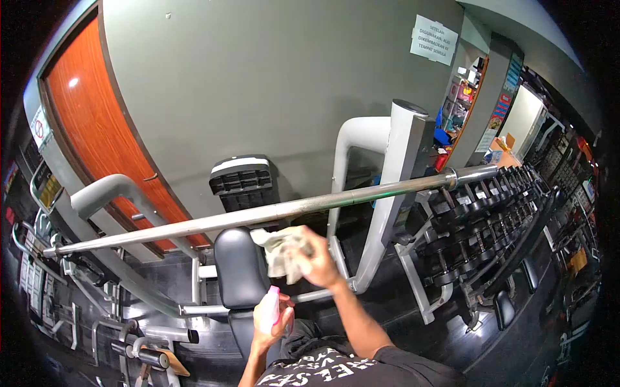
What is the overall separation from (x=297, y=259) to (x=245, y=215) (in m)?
0.132

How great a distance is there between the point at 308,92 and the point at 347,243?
1288 mm

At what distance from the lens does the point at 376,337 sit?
0.326 metres

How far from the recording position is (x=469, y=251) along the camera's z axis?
3.132 feet

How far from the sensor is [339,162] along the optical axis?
98.3cm

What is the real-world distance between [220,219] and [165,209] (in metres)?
0.942

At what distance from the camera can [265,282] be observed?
0.863m

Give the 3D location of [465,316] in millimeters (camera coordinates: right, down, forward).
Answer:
(1416, 1014, 1128)

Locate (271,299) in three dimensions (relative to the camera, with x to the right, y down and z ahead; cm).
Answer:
(-6.3, 16.6, 31.1)

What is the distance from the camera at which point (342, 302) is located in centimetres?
34.1

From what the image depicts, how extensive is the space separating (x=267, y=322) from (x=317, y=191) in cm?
98.2

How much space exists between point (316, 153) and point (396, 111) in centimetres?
60.6

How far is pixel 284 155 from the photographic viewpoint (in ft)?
3.101

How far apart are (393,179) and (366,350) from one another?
0.440m

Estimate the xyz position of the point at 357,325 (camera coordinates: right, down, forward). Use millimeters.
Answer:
(98, 245, 334)

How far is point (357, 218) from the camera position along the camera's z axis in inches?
57.78

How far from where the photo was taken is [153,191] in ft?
2.904

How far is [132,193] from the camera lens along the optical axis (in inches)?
31.30
